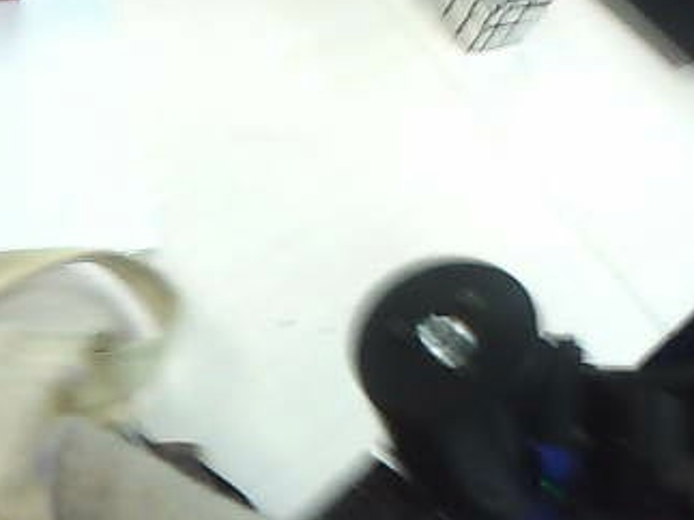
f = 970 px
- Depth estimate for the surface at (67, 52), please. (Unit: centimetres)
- 61.1 centimetres.
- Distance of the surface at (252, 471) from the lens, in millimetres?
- 524 millimetres.
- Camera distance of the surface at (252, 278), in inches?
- 22.7 inches.
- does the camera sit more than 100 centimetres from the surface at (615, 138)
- No.
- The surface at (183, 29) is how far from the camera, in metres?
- 0.649 metres.
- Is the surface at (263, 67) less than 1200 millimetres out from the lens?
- Yes.
